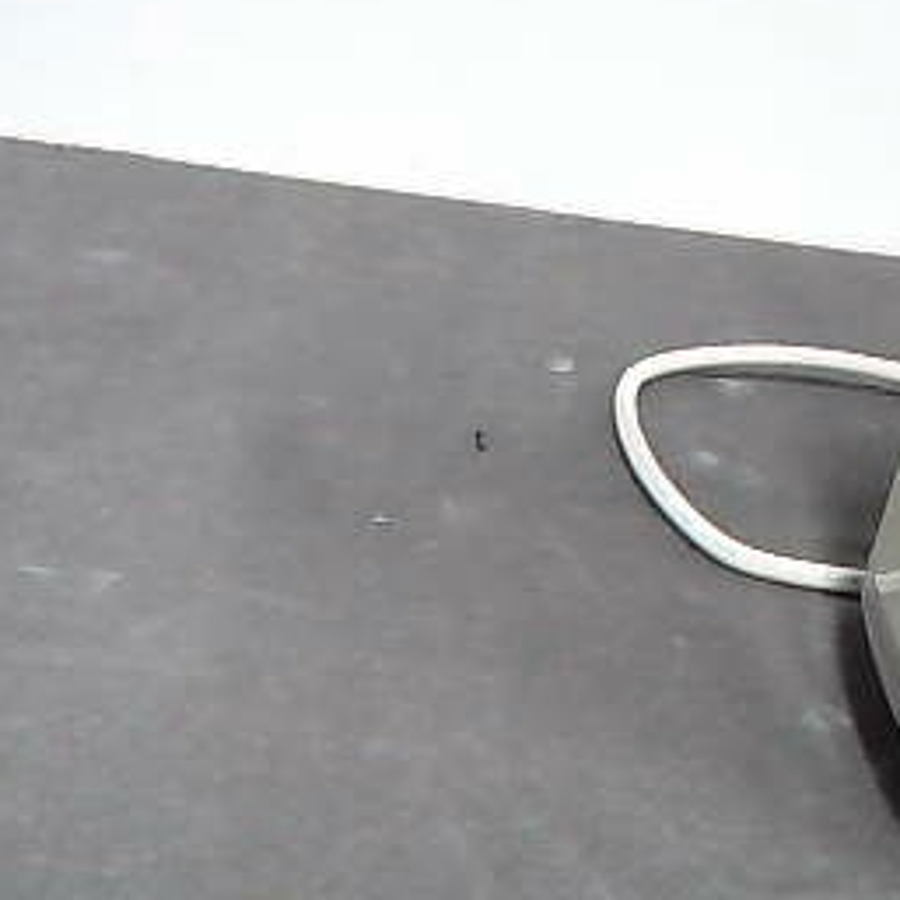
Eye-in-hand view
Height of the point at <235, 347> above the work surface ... 0.0 centimeters
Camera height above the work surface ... 21.5 centimeters
